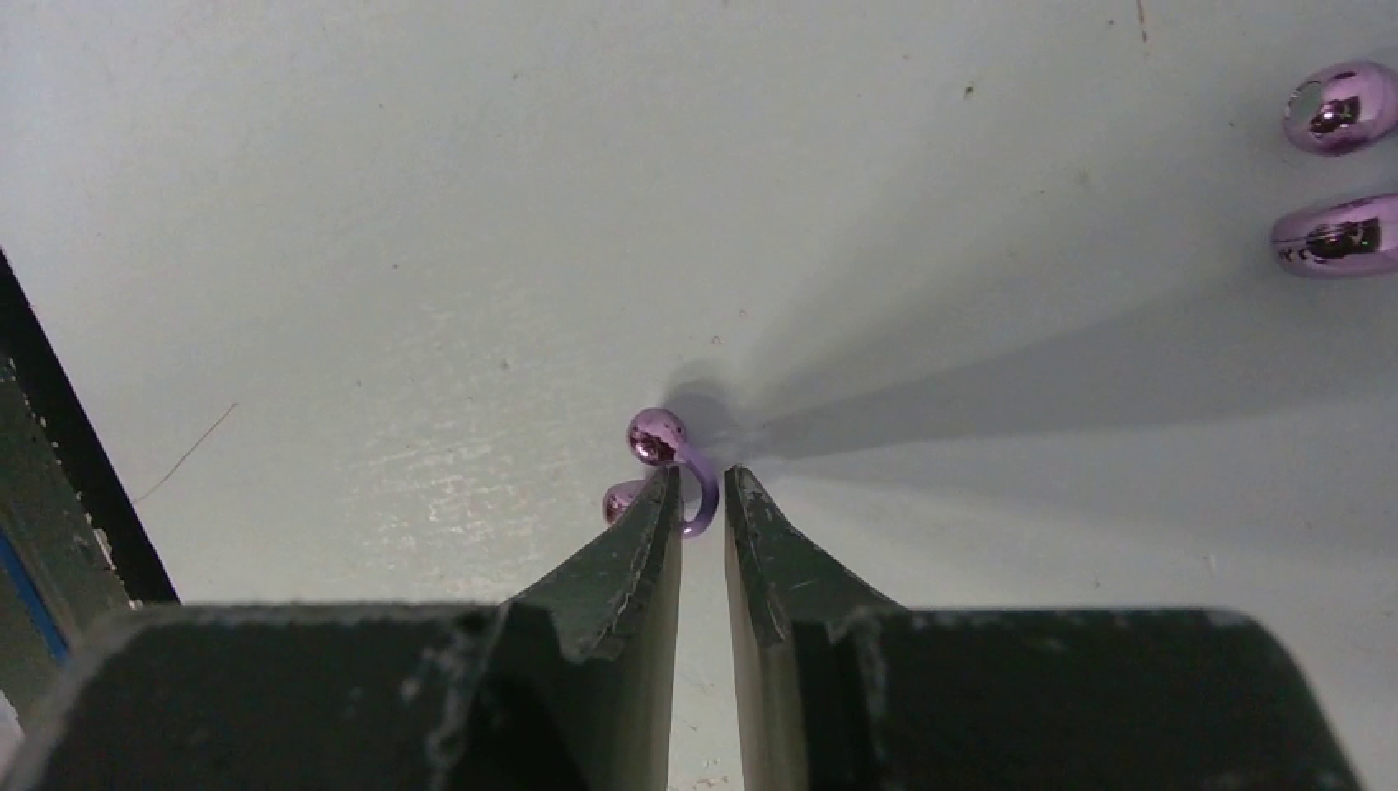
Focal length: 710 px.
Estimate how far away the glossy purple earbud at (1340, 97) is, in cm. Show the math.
Actual size ≈ 1.2 cm
Opposite edges: (1340, 65), (1340, 154)
Size in the image = 154 - 65 = 89 px
Depth = focal length * actual size / size in the image = 710 * 1.2 / 89 = 9.6 cm
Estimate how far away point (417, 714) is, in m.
0.031
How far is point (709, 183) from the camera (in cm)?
14.0
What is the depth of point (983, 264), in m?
0.128
